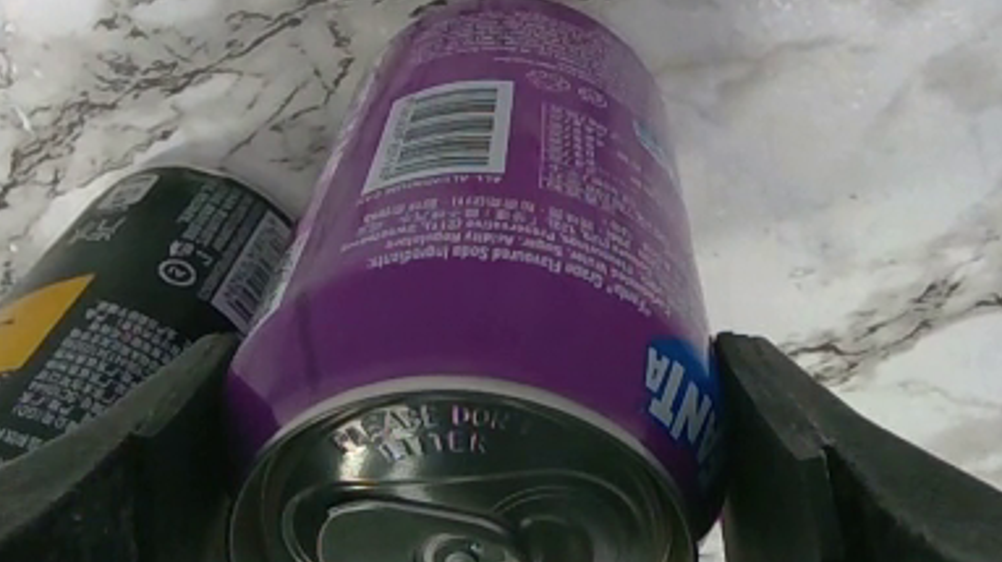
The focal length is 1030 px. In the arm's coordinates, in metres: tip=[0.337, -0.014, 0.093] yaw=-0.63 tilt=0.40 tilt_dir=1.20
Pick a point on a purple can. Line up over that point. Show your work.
Purple can: pixel (474, 299)
Spot straight below the gripper: (483, 350)
Gap right in the image ≈ 0.004 m
Gap up in the image ≈ 0.027 m
Image right, in the arm's axes = (cos(yaw), sin(yaw)) = (cos(-0.63), sin(-0.63)) = (0.808, -0.589)
Image up, in the arm's axes = (-sin(yaw), cos(yaw)) = (0.589, 0.808)
Move = gap right · image right + gap up · image up = 0.004 · (0.808, -0.589) + 0.027 · (0.589, 0.808) = (0.019, 0.019) m
Target = tip + move = (0.337, -0.014) + (0.019, 0.019) = (0.356, 0.005) m
Distance to move = √(0.019² + 0.019²) = 0.027 m
Lined up already (within 0.02 m)? 0.027 ≥ 0.02, so no
